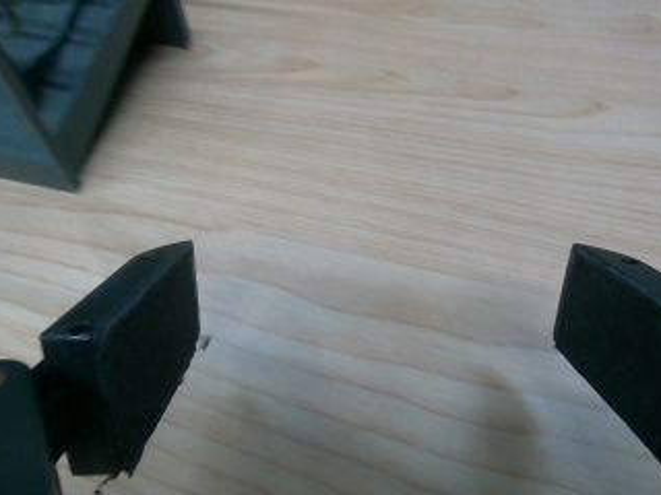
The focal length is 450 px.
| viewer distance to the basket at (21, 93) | 13 centimetres |
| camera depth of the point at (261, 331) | 12 centimetres |
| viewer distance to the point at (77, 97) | 15 centimetres |
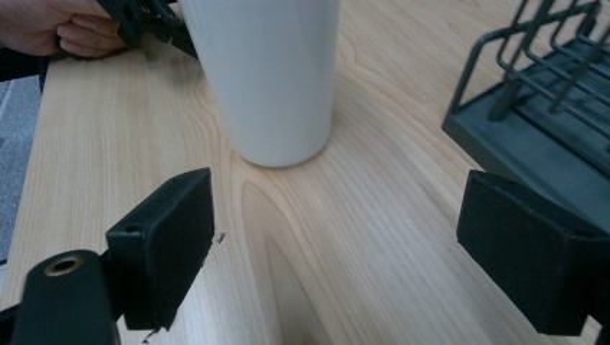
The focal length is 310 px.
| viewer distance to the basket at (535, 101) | 18 centimetres |
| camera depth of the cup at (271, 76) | 14 centimetres |
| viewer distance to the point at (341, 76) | 25 centimetres |
